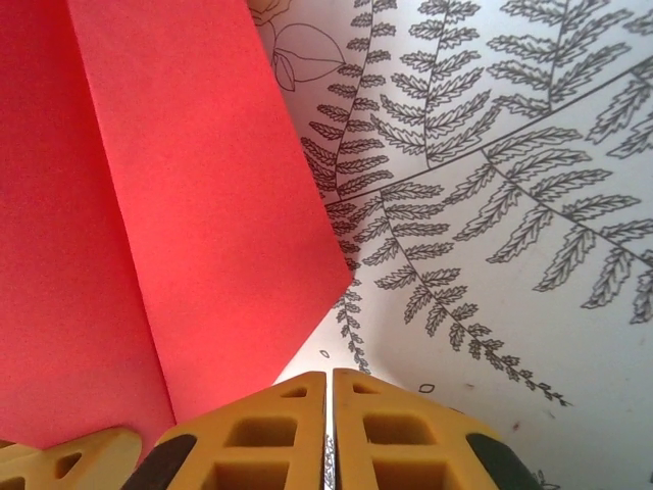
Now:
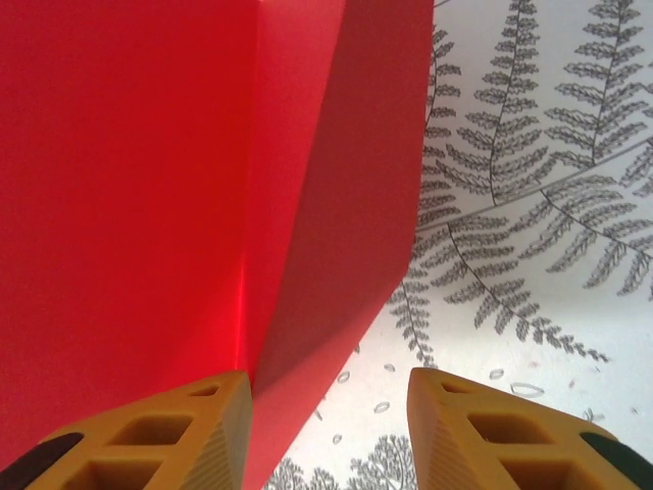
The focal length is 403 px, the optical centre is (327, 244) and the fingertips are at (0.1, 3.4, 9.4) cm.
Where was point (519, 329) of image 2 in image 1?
[453, 334]
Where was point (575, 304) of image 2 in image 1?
[523, 313]
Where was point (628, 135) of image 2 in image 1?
[600, 64]
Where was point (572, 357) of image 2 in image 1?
[518, 389]
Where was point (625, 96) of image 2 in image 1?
[597, 6]
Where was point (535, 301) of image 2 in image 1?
[472, 301]
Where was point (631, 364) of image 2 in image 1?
[599, 417]
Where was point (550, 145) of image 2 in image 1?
[493, 87]
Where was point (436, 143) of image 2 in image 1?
[370, 94]
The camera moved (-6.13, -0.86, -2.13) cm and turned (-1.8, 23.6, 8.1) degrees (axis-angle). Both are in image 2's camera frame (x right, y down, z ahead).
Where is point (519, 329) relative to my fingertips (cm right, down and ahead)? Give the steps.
In image 1: (453, 334)
Lens distortion: small
Without the rotation = (453, 334) rotated by (1.8, -23.6, -8.1) degrees = (293, 311)
Shift in x = 293 - 519 = -226 px
Pixels from centre = 293 - 327 = -34 px
Depth = (focal length * move right - pixels from centre * move ahead) / shift = (403 * (-6.13) - (-34) * (-2.13)) / (-226) = (-2470.39 - 72.42) / (-226) = -2542.81 / (-226) = 11.3 cm
Right of the camera = (x - centre x) * depth / focal length = (519 - 327) * 11.3 / 403 = 5.4 cm
Down from the camera = (y - centre y) * depth / focal length = (329 - 244) * 11.3 / 403 = 2.4 cm
From the fingertips = (right, down, depth) - fingertips = (5.4, 2.4, 11.3) - (0.1, 3.4, 9.4) = (5.3, -1.0, 1.9) cm
Would closing now pinch that exact spot? no
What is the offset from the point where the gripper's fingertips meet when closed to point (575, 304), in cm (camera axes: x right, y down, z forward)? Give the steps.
In image 1: (523, 313)
Lens distortion: small
Without the rotation = (523, 313) rotated by (1.8, -23.6, -8.1) degrees = (349, 279)
Shift in x = 349 - 575 = -226 px
Pixels from centre = 349 - 327 = 22 px
Depth = (focal length * move right - pixels from centre * move ahead) / shift = (403 * (-6.13) - 22 * (-2.13)) / (-226) = (-2470.39 - (-46.86)) / (-226) = -2423.53 / (-226) = 10.7 cm
Right of the camera = (x - centre x) * depth / focal length = (575 - 327) * 10.7 / 403 = 6.6 cm
Down from the camera = (y - centre y) * depth / focal length = (304 - 244) * 10.7 / 403 = 1.6 cm
From the fingertips = (right, down, depth) - fingertips = (6.6, 1.6, 10.7) - (0.1, 3.4, 9.4) = (6.5, -1.8, 1.3) cm
Would closing now pinch that exact spot? no
